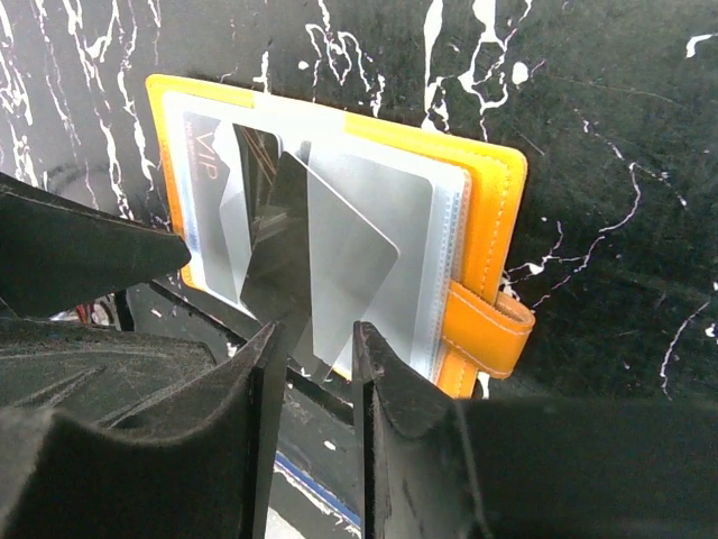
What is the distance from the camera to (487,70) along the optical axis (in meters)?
0.124

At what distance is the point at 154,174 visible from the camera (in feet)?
0.798

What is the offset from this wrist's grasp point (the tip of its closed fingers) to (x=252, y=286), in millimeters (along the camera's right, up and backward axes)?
(-32, 12, -59)

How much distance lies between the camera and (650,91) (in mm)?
106

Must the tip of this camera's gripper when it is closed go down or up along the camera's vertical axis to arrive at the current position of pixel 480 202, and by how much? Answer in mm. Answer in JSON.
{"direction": "up", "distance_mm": 37}

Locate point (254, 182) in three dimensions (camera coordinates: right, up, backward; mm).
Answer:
(-39, 32, -180)

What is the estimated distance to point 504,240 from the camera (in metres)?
0.135

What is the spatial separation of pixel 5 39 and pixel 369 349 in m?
0.326

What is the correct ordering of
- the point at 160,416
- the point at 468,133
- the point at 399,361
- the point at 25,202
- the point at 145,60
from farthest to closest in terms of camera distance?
1. the point at 145,60
2. the point at 25,202
3. the point at 468,133
4. the point at 399,361
5. the point at 160,416

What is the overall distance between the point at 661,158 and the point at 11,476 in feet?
0.410

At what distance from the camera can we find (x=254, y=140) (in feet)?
0.564

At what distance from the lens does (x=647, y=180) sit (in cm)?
11.2

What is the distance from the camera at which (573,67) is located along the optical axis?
112 millimetres

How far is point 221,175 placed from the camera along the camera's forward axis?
19.1cm

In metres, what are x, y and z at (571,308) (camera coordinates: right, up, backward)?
(0.058, -0.011, -0.135)

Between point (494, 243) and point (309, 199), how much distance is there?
6.4 centimetres

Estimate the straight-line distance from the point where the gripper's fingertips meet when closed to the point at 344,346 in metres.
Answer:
0.037

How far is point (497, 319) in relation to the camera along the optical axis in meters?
0.137

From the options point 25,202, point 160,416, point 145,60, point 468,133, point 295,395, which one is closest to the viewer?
point 160,416

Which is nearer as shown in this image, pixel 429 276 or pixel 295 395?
pixel 429 276

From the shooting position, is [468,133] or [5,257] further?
[5,257]

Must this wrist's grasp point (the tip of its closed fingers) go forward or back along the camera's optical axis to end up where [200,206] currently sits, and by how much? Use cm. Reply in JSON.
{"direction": "forward", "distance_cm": 6.0}

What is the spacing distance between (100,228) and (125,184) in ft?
0.285

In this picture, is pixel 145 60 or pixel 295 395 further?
pixel 295 395

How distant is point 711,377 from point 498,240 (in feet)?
0.199

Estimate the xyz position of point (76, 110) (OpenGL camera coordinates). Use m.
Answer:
(-0.160, 0.090, -0.268)

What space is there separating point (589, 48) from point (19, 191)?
19.1 centimetres
